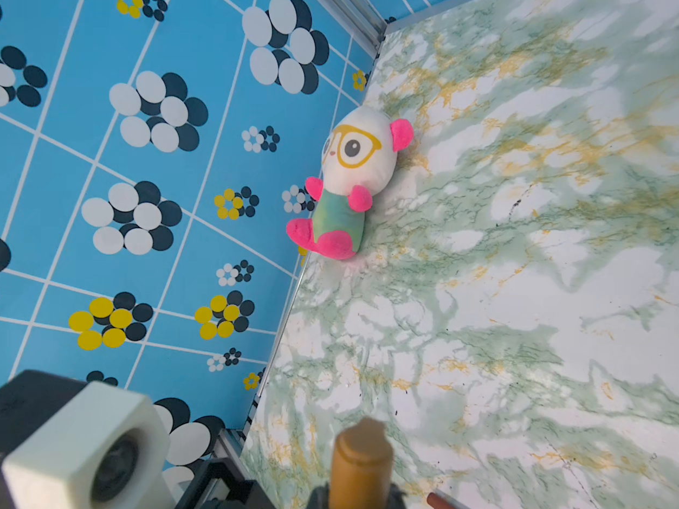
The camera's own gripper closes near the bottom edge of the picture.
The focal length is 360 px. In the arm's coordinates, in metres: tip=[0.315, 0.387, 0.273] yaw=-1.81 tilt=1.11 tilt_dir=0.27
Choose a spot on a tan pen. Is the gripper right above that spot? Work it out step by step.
Tan pen: pixel (363, 453)
Spot straight below the gripper: (592, 483)
Offset right in the picture ≈ 0.025 m (measured in the arm's xy plane; from this camera angle, the point appears left of the landing spot)
Offset up in the picture ≈ 0.010 m
Picture right, in the arm's axes = (cos(yaw), sin(yaw)) = (cos(-1.81), sin(-1.81)) = (-0.237, -0.972)
Picture up, in the arm's axes = (-sin(yaw), cos(yaw)) = (0.972, -0.237)
Move = offset right * picture right + offset up * picture up = 0.025 * (-0.237, -0.972) + 0.010 * (0.972, -0.237) = (0.004, -0.027) m
New position = tip + move = (0.315, 0.387) + (0.004, -0.027) = (0.319, 0.360) m
Distance to move = sqrt(0.004^2 + (-0.027)^2) = 0.027 m
Lined up (within 0.02 m)? 0.027 >= 0.02, so no
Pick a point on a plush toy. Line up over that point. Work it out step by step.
Plush toy: pixel (363, 146)
Spot straight below the gripper: (592, 483)
Offset right in the picture ≈ -0.142 m
Offset up in the picture ≈ 0.352 m
Picture right, in the arm's axes = (cos(yaw), sin(yaw)) = (cos(-1.81), sin(-1.81)) = (-0.237, -0.972)
Picture up, in the arm's axes = (-sin(yaw), cos(yaw)) = (0.972, -0.237)
Move = offset right * picture right + offset up * picture up = -0.142 * (-0.237, -0.972) + 0.352 * (0.972, -0.237) = (0.376, 0.055) m
New position = tip + move = (0.315, 0.387) + (0.376, 0.055) = (0.691, 0.442) m
Distance to move = sqrt(0.376^2 + 0.055^2) = 0.380 m
Lined up already (within 0.02 m)? 0.380 >= 0.02, so no
